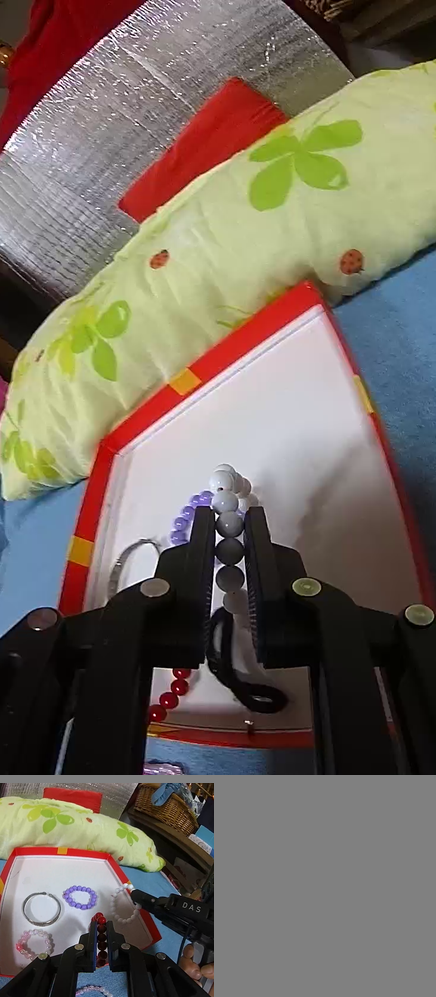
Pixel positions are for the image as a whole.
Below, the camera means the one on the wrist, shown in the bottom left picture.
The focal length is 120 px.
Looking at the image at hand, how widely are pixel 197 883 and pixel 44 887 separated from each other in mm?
886

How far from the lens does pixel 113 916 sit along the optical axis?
210 mm

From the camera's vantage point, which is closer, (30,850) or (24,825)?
(24,825)

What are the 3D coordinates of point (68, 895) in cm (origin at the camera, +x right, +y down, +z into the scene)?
(-6.6, 1.0, 19.3)

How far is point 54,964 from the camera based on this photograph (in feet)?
0.21

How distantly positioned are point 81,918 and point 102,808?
870 mm

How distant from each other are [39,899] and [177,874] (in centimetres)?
81.9

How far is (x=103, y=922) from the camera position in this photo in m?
0.12

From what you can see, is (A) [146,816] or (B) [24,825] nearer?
(B) [24,825]

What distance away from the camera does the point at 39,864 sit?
229 millimetres

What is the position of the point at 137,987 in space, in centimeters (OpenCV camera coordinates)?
(1.7, 5.0, 4.3)

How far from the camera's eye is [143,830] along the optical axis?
0.95m

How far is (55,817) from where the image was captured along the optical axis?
215 mm

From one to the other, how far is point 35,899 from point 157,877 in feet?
1.56

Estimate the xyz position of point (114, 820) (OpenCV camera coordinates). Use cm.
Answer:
(2.9, -23.0, 33.7)

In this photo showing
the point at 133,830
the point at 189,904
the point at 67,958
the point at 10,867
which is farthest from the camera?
the point at 133,830

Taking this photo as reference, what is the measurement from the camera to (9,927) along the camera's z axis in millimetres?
116

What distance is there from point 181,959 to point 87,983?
0.419 ft

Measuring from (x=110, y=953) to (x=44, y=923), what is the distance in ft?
0.38

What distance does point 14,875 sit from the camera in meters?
0.18

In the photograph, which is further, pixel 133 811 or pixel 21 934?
pixel 133 811

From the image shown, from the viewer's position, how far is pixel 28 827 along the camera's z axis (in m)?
0.19

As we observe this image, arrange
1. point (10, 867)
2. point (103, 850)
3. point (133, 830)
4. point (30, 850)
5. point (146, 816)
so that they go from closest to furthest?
point (10, 867), point (30, 850), point (103, 850), point (133, 830), point (146, 816)
